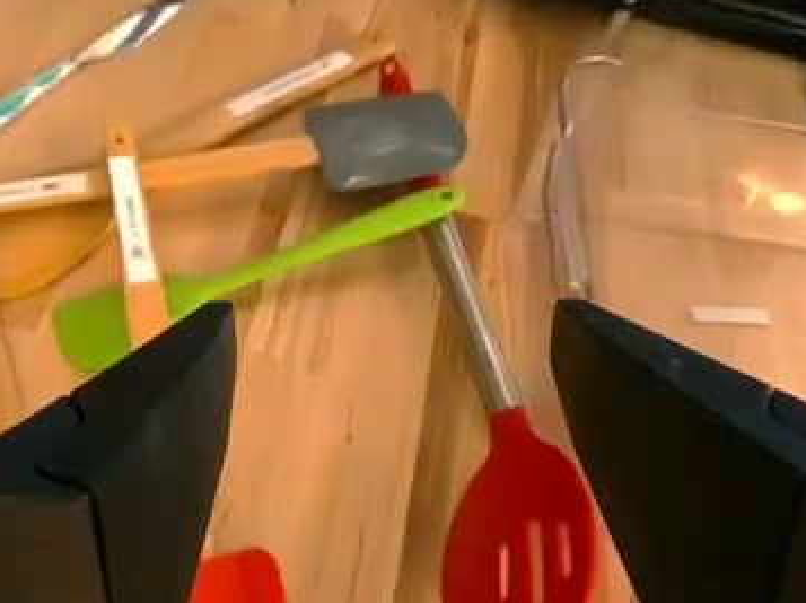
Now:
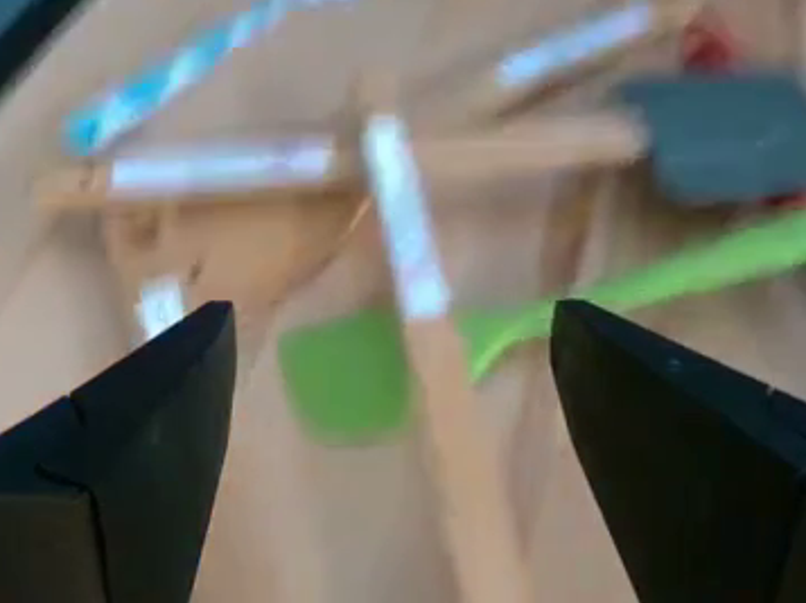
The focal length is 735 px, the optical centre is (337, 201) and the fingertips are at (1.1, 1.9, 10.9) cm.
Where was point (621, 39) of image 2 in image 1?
[326, 75]
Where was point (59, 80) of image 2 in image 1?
out of view
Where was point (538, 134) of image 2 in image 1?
[240, 152]
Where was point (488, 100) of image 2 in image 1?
[218, 128]
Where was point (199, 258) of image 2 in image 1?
out of view
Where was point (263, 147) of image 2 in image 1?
[39, 175]
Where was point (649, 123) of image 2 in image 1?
[323, 138]
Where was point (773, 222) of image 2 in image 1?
[402, 201]
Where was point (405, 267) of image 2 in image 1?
[128, 251]
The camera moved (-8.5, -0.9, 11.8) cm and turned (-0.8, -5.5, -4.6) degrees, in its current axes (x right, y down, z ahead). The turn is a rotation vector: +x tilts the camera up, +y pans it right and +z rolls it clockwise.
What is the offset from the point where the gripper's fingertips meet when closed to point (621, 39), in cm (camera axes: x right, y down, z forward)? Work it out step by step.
Same point in image 1: (326, 75)
Lens distortion: small
Without the rotation = (326, 75) rotated by (0.8, 5.5, 4.6) degrees = (407, 66)
Disparity in x = 407 - 621 = -214 px
Pixels from centre = 407 - 337 = 70 px
Depth = (focal length * move right - pixels from centre * move ahead) / disparity = (735 * (-8.5) - 70 * 11.8) / (-214) = (-6247.5 - 826) / (-214) = -7073.5 / (-214) = 33.1 cm
Right of the camera = (x - centre x) * depth / focal length = (621 - 337) * 33.1 / 735 = 12.8 cm
Down from the camera = (y - centre y) * depth / focal length = (39 - 201) * 33.1 / 735 = -7.3 cm
From the fingertips = (right, down, depth) - fingertips = (12.8, -7.3, 33.1) - (1.1, 1.9, 10.9) = (11.7, -9.2, 22.2) cm
If I closed now, would that point be between the fingertips? no
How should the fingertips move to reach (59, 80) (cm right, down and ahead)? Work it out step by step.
Same point in image 1: out of view, so can't triangulate
Estimated depth ~ 29.6 cm
Right of the camera = (x - centre x) * depth / focal length = (59 - 337) * 29.6 / 735 = -11.2 cm
Down from the camera = (y - centre y) * depth / focal length = (80 - 201) * 29.6 / 735 = -4.9 cm
From the fingertips = (right, down, depth) - fingertips = (-11.2, -4.9, 29.6) - (1.1, 1.9, 10.9) = (-12.3, -6.8, 18.7) cm
If I closed now, would that point be between the fingertips? no
